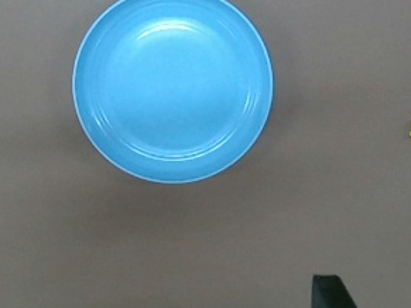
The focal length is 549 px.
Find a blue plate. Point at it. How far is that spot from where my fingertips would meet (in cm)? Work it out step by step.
Where the fingertips would meet: pixel (152, 288), depth ≈ 16.4 cm
Blue plate: pixel (173, 83), depth ≈ 55.9 cm
Forward = object depth - fingertip depth = 55.9 - 16.4 = 39.5 cm
Right of the fingertips ≈ -0.3 cm
Down from the fingertips ≈ -5.9 cm
Distance = √(forward² + right² + down²) = √(39.5² + (-0.3)² + (-5.9)²) = 39.9 cm
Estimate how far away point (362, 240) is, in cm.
59.5
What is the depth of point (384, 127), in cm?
57.8
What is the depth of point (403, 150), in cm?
58.2
